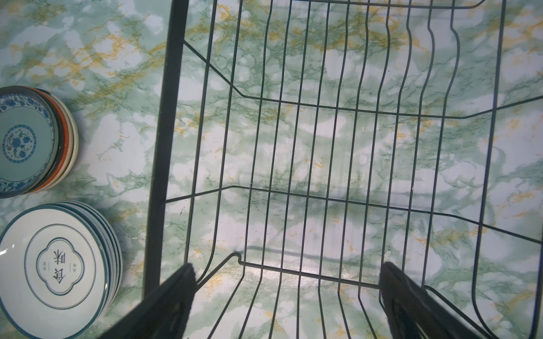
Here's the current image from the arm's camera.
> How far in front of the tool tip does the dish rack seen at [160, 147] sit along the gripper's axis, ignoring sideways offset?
I'd say 65 millimeters.
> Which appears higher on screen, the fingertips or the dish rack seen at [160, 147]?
The dish rack seen at [160, 147] is higher in the photo.
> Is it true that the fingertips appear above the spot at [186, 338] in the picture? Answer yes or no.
Yes.
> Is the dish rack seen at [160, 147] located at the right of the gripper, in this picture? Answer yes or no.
No
